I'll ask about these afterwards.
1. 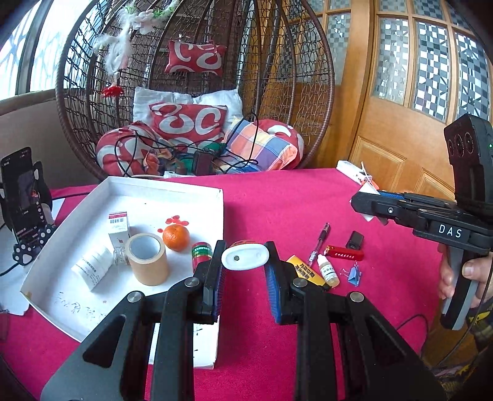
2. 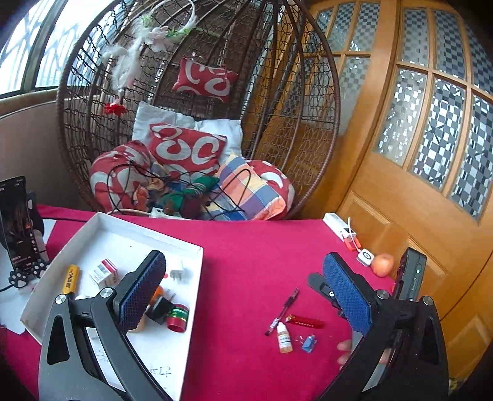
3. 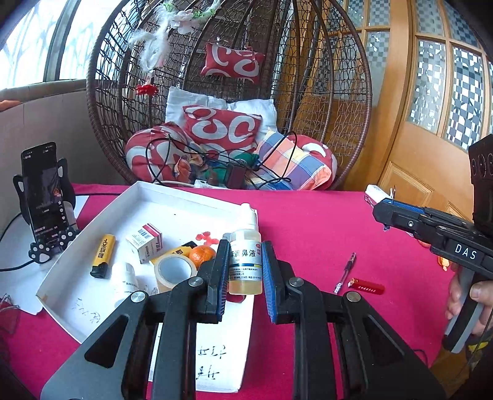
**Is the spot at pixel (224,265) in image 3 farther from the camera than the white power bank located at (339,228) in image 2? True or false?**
False

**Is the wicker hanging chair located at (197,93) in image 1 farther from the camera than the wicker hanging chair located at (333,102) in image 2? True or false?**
True

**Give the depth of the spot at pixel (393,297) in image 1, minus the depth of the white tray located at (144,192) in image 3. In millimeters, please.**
-132

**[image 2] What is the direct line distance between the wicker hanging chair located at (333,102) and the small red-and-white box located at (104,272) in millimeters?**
904

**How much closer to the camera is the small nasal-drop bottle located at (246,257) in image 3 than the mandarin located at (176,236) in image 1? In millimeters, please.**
141

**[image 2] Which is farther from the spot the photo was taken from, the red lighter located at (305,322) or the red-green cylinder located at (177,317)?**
red lighter

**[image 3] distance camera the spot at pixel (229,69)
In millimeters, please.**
770

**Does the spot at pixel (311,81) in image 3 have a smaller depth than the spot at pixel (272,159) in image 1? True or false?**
False

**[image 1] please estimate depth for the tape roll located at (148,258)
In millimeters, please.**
197

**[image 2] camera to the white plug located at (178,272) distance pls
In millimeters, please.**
316

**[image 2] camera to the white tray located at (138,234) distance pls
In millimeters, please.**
349

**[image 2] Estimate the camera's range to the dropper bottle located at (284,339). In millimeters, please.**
258

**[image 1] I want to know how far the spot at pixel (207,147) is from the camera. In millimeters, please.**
715

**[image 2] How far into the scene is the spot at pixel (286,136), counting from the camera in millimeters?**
872

